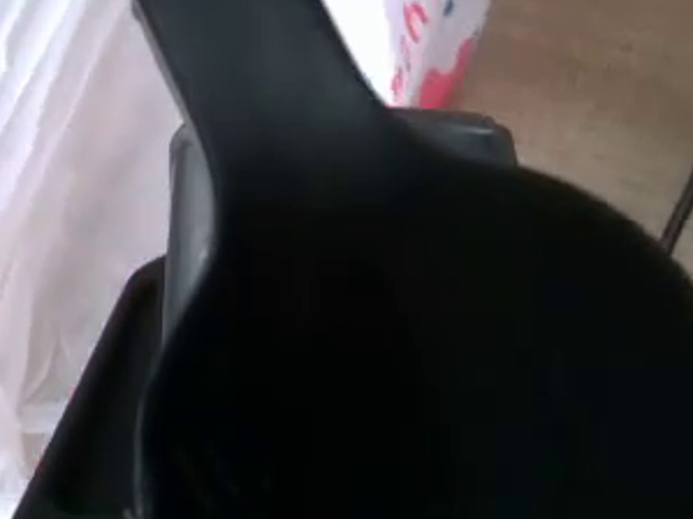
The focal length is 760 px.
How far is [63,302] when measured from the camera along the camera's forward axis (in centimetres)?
36.3

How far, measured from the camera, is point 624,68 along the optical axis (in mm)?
316

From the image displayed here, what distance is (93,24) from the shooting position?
340 mm

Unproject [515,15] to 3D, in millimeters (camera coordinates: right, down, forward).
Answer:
(68, -101, 337)

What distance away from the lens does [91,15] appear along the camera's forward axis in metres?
0.338

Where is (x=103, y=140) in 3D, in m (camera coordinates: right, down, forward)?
(-0.118, -0.058, 0.361)

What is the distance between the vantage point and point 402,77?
0.792 feet

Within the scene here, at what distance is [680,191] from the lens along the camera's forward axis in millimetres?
293

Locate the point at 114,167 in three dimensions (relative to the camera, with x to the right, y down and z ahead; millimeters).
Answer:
(-114, -45, 365)

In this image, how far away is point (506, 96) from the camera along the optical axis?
327 millimetres

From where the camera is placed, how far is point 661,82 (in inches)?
12.16

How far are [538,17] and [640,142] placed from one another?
71 millimetres

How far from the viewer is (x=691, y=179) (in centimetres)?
29.0

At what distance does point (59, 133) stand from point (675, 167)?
255mm

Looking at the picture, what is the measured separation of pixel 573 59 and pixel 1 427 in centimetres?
29.1

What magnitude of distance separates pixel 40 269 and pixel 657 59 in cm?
27.8

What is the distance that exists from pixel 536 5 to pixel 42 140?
220mm
